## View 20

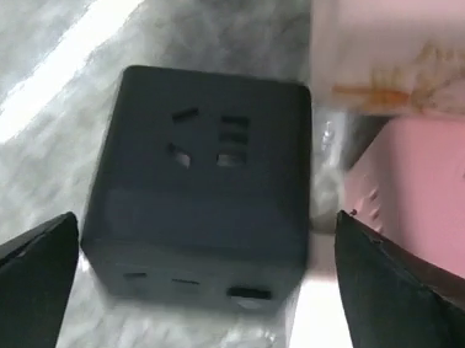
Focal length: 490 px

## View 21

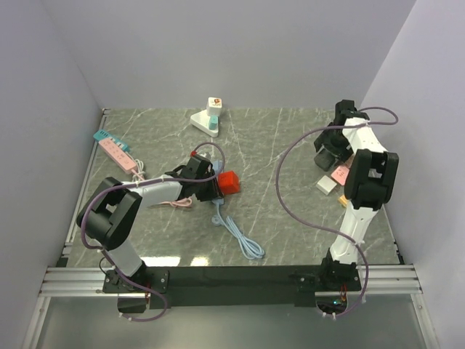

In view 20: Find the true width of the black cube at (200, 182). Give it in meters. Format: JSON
{"value_m": 0.06}
